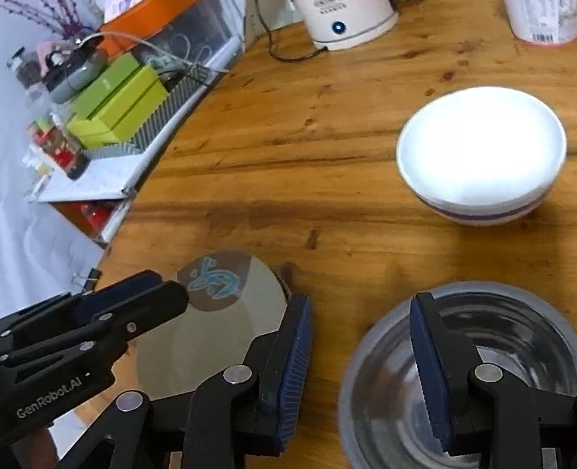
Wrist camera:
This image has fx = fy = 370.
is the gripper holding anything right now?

Nothing visible between the fingers.

How far is the spot at (359, 335) from where the picture was taken?

24 centimeters.

In this image, which is closer: the steel bowl at (536, 340) or the spot at (426, 424)?

The steel bowl at (536, 340).

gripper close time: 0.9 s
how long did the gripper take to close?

It took 0.9 s to close.

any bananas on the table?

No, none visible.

Need the farther of the spot at (249, 88) and the table at (299, 139) from the camera.

The spot at (249, 88).

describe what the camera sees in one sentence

A black gripper is over a wooden table with a metal bowl, a white bowl and a round beige object with a blue design, and there's a cluttered white shelf off to the left.

